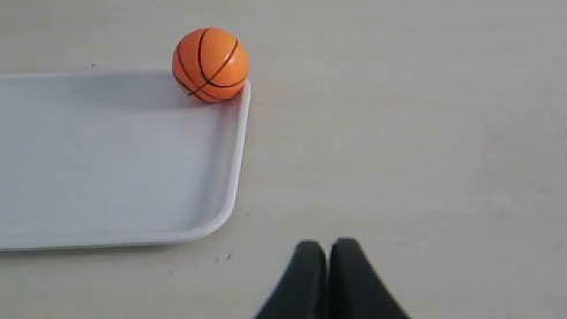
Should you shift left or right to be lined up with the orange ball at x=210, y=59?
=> Left, as far as I can tell.
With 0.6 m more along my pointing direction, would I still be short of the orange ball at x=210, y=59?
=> No.
